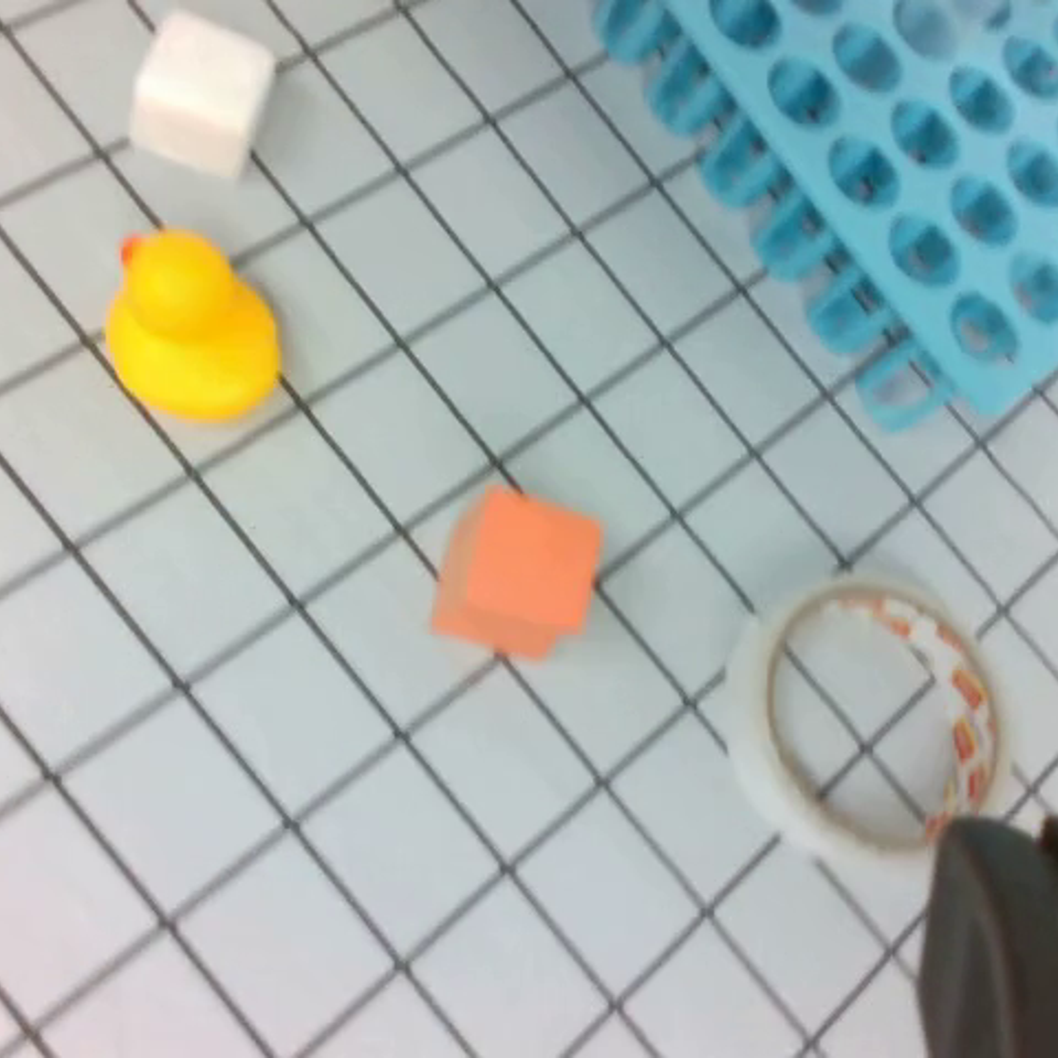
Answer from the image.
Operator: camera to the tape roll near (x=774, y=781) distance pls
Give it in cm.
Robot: 39.8 centimetres
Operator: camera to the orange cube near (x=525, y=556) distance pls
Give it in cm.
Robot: 37.1 centimetres
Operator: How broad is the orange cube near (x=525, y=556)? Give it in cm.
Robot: 4.3 centimetres
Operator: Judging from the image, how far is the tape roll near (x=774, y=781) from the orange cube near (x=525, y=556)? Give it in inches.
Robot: 4.1 inches
